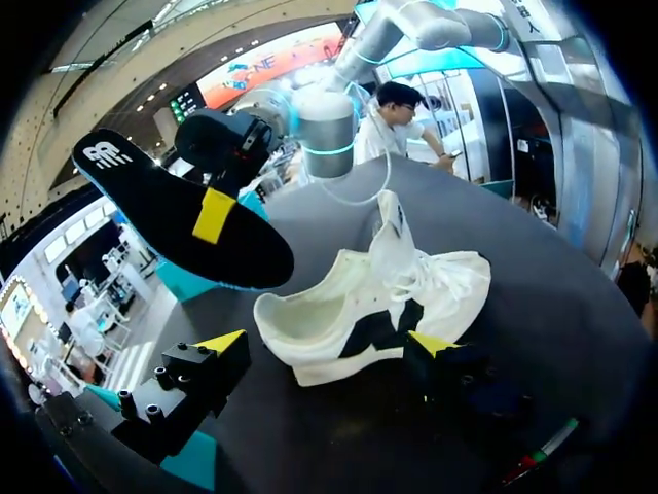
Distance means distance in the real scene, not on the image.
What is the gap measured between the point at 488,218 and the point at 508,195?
113.7cm

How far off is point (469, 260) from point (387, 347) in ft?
0.461

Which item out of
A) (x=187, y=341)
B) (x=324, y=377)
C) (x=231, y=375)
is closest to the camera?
(x=231, y=375)

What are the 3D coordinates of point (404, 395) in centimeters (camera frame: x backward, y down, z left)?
(-18.5, 15.3, -8.3)

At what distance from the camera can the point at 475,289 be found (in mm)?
191

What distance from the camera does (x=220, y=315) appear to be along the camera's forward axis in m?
0.436

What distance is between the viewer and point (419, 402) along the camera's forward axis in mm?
171

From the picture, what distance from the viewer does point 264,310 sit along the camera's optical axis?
21.3cm

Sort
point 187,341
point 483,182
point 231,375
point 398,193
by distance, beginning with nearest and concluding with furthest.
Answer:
point 231,375 < point 187,341 < point 398,193 < point 483,182

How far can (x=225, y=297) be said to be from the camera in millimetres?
487

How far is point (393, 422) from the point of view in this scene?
165 mm

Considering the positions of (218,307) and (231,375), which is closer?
(231,375)

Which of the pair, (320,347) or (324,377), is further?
(324,377)

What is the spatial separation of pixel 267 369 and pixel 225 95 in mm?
7161

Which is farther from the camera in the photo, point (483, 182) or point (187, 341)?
point (483, 182)

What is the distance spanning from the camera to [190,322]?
0.455m

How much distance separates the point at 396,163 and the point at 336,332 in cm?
84.2

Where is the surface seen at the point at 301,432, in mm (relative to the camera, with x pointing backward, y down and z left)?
(-185, 207, 29)

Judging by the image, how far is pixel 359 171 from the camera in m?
0.920

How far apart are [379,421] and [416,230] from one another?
354 mm

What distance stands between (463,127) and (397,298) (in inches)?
93.41

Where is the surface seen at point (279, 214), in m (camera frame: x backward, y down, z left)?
(-0.837, -0.148, 0.188)

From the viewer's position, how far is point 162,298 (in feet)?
9.119
